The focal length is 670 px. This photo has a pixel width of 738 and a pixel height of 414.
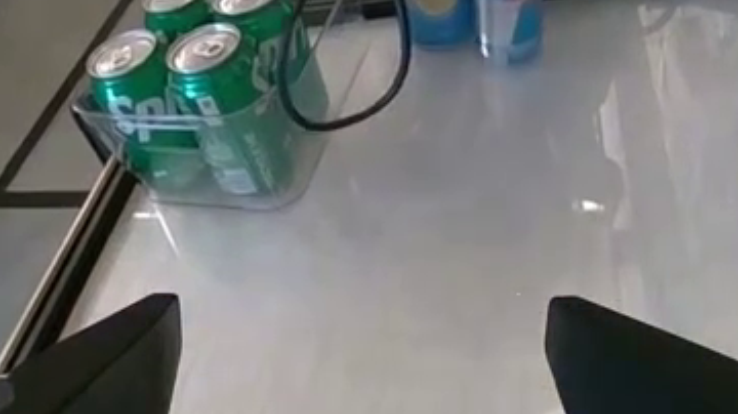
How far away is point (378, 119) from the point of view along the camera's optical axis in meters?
0.56

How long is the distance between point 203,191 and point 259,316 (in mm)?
128

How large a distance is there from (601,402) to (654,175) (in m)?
0.40

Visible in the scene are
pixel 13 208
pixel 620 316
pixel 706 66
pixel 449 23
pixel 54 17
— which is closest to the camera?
pixel 620 316

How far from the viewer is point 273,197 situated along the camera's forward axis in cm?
51.4

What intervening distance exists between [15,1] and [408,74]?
3.27 m

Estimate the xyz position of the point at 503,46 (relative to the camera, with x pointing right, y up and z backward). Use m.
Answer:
(0.110, 0.134, -0.564)

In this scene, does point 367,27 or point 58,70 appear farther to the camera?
point 58,70

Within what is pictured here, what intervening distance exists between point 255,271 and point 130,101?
15.1cm

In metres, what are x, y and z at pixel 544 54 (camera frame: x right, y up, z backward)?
(0.145, 0.128, -0.570)

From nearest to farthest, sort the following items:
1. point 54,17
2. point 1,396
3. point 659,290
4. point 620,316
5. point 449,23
point 1,396
point 620,316
point 659,290
point 449,23
point 54,17

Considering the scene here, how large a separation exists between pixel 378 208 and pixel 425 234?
45 mm

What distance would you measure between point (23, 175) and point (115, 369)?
2.41m

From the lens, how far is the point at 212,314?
1.499 feet

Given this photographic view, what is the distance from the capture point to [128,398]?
3.16 inches

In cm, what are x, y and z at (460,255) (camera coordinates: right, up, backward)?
(5.9, -3.2, -44.7)

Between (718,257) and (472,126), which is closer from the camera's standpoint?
(718,257)

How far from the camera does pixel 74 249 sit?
512 mm

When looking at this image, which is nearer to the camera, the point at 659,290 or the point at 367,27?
the point at 659,290

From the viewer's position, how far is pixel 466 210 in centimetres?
47.3

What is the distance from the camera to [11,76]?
2.66 m

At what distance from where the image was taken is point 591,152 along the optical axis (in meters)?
0.48

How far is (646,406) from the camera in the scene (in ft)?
0.28
